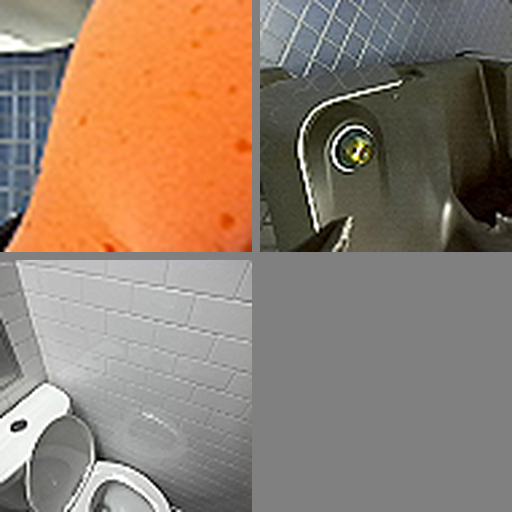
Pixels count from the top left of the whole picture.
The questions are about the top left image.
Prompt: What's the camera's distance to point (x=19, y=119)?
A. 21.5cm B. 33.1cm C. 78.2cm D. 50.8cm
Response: C

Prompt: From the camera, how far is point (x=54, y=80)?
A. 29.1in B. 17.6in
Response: A

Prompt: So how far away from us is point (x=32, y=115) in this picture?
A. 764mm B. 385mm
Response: A

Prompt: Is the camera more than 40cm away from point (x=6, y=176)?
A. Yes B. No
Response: A

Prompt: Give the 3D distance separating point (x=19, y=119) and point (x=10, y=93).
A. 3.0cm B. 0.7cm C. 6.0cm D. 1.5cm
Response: C

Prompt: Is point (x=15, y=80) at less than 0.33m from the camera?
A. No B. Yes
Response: A

